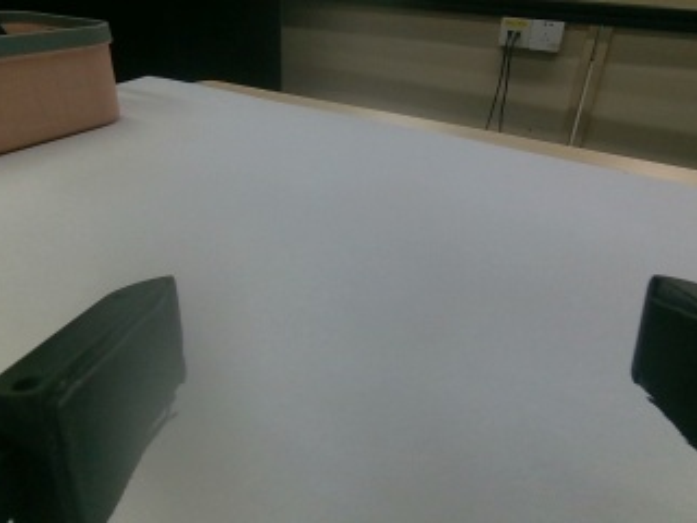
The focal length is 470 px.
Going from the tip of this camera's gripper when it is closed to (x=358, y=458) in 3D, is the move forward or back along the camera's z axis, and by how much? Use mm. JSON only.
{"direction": "forward", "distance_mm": 57}

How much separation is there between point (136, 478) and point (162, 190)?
0.24 metres

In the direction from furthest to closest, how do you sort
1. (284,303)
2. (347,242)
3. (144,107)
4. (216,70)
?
(216,70), (144,107), (347,242), (284,303)

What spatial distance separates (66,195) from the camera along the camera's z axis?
1.121 feet

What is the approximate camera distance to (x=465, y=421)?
0.597ft

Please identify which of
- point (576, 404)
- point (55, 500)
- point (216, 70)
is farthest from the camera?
point (216, 70)

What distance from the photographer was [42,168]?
380mm

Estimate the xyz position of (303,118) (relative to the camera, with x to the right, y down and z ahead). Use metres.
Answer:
(-0.047, -0.151, 0.500)

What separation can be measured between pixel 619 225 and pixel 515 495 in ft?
0.75

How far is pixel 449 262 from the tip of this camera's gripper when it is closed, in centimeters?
17.0

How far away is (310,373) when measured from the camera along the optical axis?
202mm

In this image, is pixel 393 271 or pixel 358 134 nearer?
pixel 393 271

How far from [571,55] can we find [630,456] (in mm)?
1422

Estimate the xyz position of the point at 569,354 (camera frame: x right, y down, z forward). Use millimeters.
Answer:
(101, 42, 213)

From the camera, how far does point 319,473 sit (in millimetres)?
164

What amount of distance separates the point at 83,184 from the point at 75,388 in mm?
346

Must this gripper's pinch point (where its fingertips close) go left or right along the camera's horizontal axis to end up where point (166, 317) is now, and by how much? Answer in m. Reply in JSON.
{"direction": "left", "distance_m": 0.046}

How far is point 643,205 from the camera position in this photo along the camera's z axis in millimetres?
340

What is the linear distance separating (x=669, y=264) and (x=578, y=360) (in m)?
0.12

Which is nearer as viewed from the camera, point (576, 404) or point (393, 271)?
point (576, 404)

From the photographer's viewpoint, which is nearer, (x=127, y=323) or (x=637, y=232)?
(x=127, y=323)

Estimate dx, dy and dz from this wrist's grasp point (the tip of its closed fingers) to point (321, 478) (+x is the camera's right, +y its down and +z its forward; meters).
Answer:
(-0.022, 0.066, 0.050)

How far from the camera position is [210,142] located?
43.4 cm

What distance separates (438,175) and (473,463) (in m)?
0.26

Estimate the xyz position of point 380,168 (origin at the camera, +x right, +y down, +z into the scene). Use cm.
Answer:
(2.6, -7.6, 38.9)

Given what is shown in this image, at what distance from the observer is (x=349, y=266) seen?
0.889ft

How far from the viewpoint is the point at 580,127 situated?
1398mm
